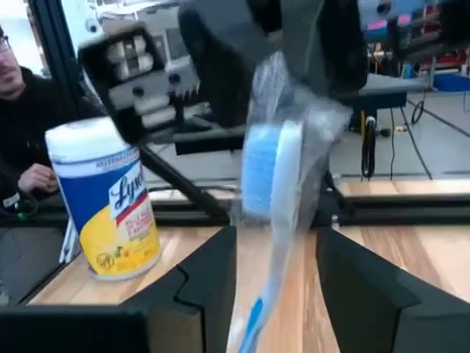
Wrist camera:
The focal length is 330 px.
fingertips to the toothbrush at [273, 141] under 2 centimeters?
No

